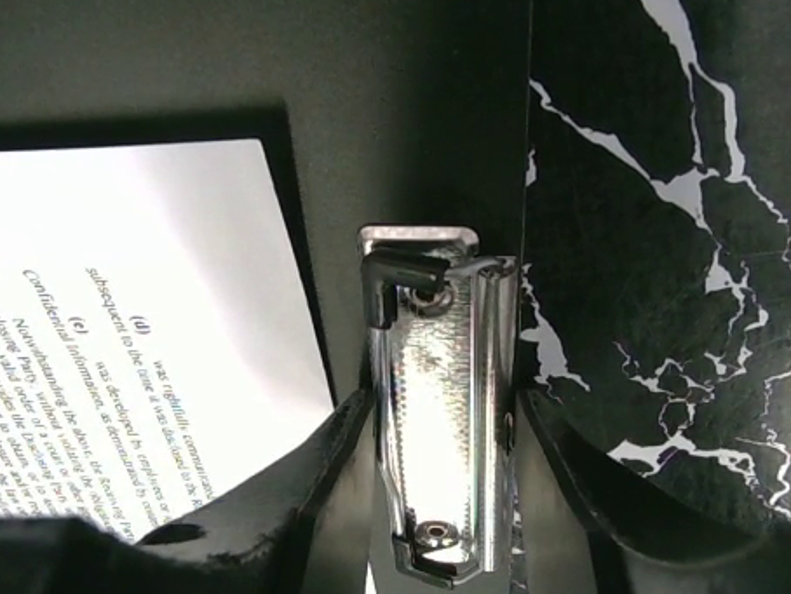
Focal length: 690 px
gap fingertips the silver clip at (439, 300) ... 29 mm
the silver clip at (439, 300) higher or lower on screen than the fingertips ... higher
